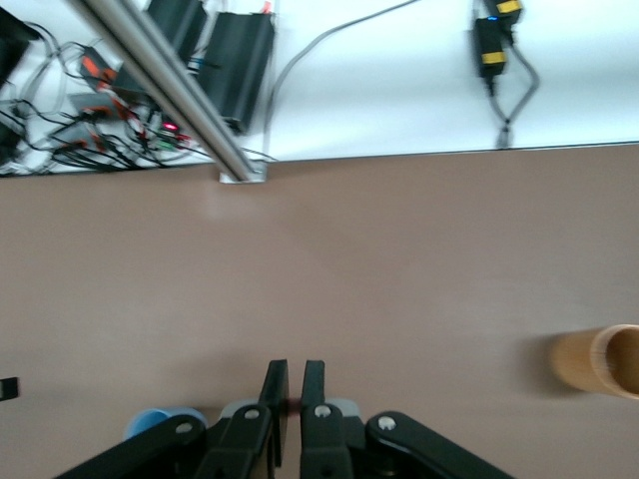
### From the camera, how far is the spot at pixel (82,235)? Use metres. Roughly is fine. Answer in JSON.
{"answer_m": 0.75}

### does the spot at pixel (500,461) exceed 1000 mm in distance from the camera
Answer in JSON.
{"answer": false}

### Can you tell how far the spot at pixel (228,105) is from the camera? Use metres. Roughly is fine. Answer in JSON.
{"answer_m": 0.70}

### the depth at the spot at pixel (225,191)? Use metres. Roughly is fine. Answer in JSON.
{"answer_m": 0.72}

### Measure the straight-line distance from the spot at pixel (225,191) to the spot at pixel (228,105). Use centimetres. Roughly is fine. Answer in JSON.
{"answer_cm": 16}

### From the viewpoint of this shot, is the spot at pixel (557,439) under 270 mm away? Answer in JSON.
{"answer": false}

